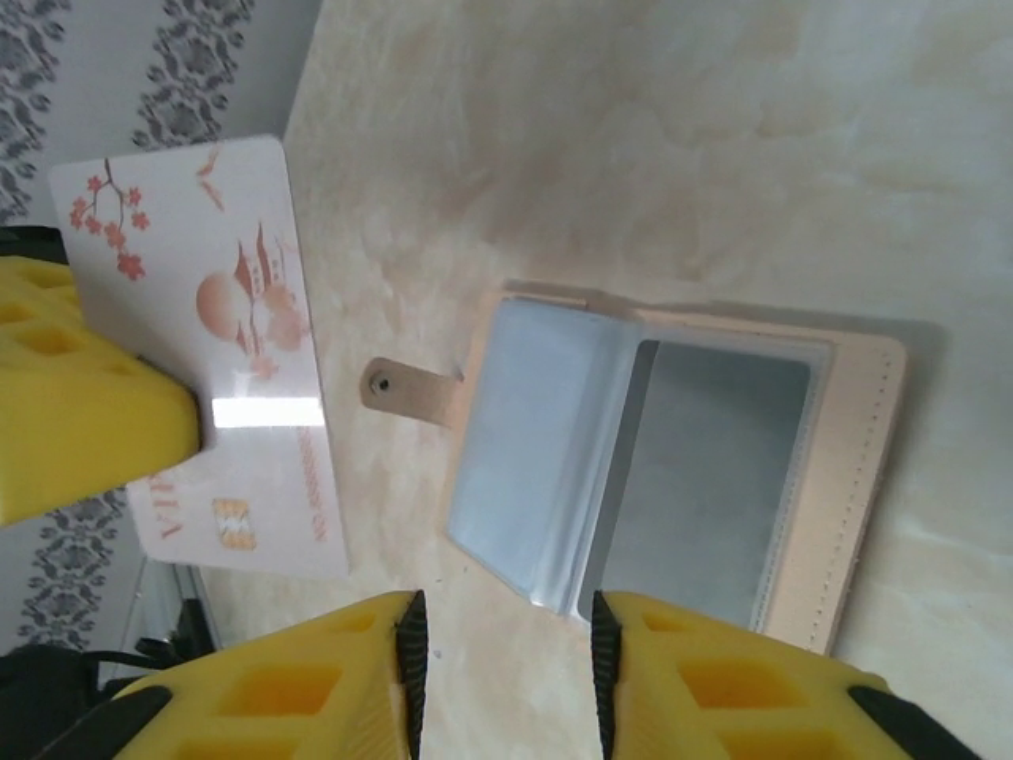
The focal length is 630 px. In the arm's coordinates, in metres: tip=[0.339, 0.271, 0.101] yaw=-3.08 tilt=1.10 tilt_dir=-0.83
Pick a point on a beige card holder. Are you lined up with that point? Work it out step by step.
Beige card holder: at (684, 458)
Spot straight below the gripper: (795, 608)
Error right in the picture ≈ -0.022 m
Error up in the picture ≈ 0.038 m
Picture right, in the arm's axes = (cos(yaw), sin(yaw)) = (cos(-3.08), sin(-3.08)) = (-0.998, -0.062)
Picture up, in the arm's axes = (-sin(yaw), cos(yaw)) = (0.062, -0.998)
Move = error right * picture right + error up * picture up = -0.022 * (-0.998, -0.062) + 0.038 * (0.062, -0.998) = (0.024, -0.037) m
New position = tip + move = (0.339, 0.271) + (0.024, -0.037) = (0.363, 0.234) m
Distance to move = sqrt(0.024^2 + (-0.037)^2) = 0.044 m
Lined up (within 0.02 m)? 0.044 >= 0.02, so no
